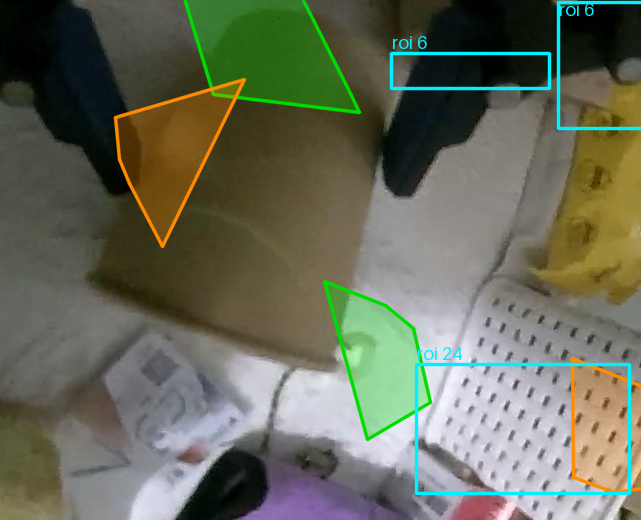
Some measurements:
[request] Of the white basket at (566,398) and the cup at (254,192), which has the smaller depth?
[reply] the cup
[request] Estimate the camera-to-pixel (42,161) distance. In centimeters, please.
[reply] approx. 11.5 cm
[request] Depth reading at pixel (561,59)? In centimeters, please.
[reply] approx. 7.4 cm
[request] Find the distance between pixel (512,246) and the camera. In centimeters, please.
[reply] approx. 22.7 cm
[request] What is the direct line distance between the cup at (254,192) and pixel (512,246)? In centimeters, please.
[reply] approx. 17.6 cm
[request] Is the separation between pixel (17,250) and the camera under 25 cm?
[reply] yep
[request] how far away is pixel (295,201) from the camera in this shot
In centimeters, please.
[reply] approx. 9.4 cm
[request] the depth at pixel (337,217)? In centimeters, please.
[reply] approx. 10.0 cm
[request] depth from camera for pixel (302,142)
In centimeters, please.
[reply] approx. 9.5 cm
